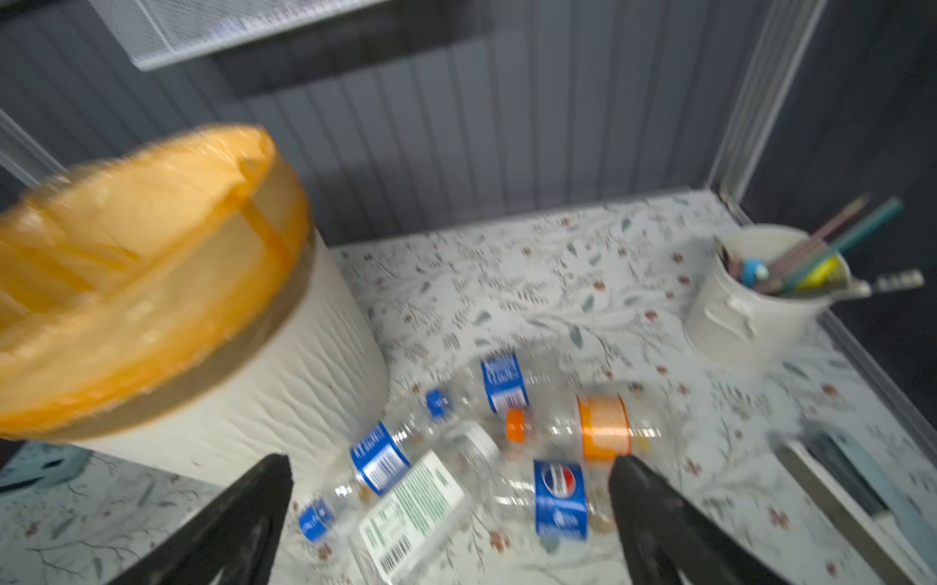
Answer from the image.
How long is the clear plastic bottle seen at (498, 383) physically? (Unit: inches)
Around 5.9in

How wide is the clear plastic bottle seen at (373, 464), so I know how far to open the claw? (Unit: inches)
Around 2.1in

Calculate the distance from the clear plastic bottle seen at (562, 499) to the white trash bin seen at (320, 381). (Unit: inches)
Around 9.0in

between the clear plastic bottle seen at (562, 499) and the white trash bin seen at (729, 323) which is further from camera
The white trash bin

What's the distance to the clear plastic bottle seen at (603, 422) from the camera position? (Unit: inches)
Around 11.8in

